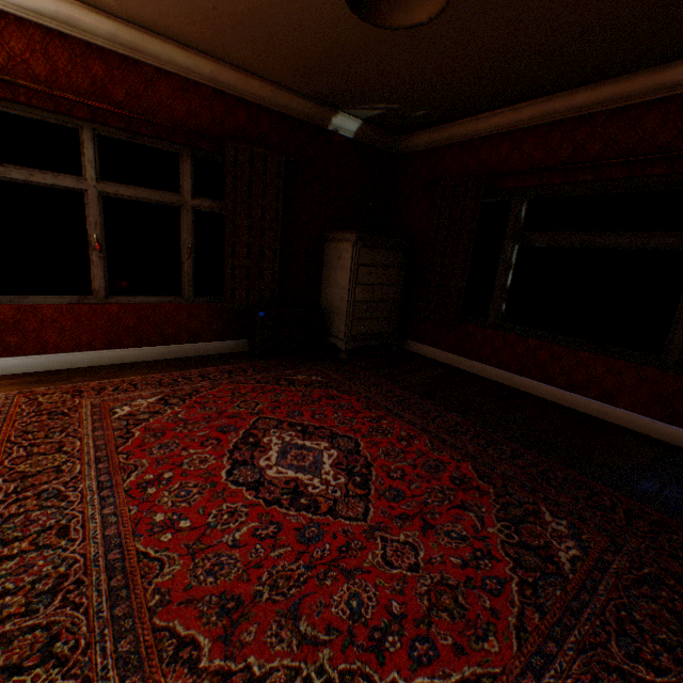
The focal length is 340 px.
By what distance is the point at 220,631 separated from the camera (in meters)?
1.23

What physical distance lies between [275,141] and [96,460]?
3.87 meters

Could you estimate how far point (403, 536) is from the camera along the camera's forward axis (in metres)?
1.72

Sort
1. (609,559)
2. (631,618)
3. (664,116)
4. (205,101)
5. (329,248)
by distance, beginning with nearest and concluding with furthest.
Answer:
(631,618) → (609,559) → (664,116) → (205,101) → (329,248)

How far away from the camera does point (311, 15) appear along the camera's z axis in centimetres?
273

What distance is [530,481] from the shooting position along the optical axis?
2.30m

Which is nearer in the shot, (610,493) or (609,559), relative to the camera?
(609,559)

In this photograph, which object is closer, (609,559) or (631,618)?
(631,618)

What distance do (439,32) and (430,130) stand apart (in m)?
2.05

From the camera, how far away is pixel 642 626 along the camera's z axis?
54.7 inches

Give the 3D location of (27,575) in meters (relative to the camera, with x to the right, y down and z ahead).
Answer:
(-1.24, 0.93, 1.35)

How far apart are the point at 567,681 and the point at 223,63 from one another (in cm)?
510

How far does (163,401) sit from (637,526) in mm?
3413

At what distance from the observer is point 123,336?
372 cm

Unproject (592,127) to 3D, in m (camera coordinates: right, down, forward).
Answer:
(2.50, -2.13, 3.40)

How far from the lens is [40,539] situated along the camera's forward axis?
152 cm

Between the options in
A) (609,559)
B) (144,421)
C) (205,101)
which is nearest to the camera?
(609,559)

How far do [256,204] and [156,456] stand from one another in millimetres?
3091

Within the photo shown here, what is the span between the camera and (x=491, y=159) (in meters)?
4.23

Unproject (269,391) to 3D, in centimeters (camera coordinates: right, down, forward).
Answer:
(-70, 49, 334)

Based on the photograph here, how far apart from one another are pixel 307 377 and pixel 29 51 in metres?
3.68

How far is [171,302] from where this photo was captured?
13.2ft

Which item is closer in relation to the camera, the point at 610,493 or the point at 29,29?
the point at 610,493
